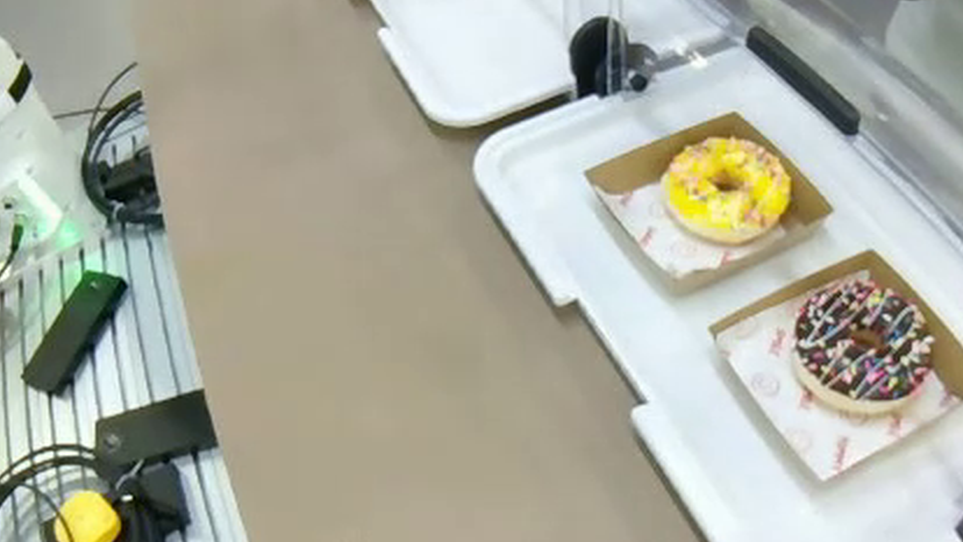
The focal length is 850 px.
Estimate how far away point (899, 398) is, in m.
0.501
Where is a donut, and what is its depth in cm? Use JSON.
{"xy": [726, 187], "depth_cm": 62.0}
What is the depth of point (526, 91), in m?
0.704
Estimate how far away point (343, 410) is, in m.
0.568
